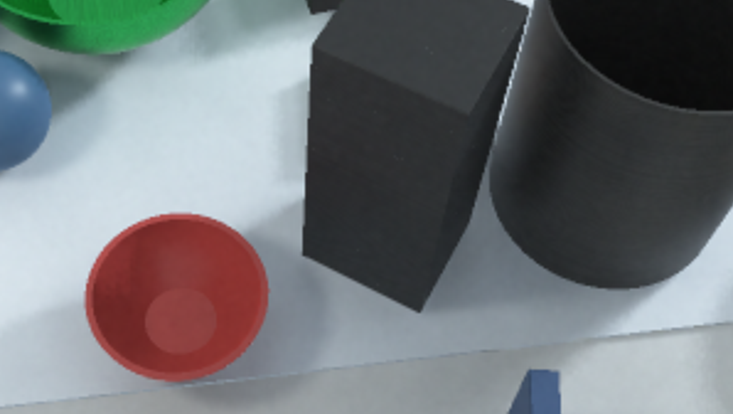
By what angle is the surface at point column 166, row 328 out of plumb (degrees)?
90°.
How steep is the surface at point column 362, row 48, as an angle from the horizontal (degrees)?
0°.
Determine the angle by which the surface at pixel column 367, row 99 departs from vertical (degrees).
0°.
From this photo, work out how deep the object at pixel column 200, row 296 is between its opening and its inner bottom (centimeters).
3 centimetres.
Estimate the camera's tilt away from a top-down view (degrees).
30°.
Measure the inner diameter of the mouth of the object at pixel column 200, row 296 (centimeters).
8 centimetres.
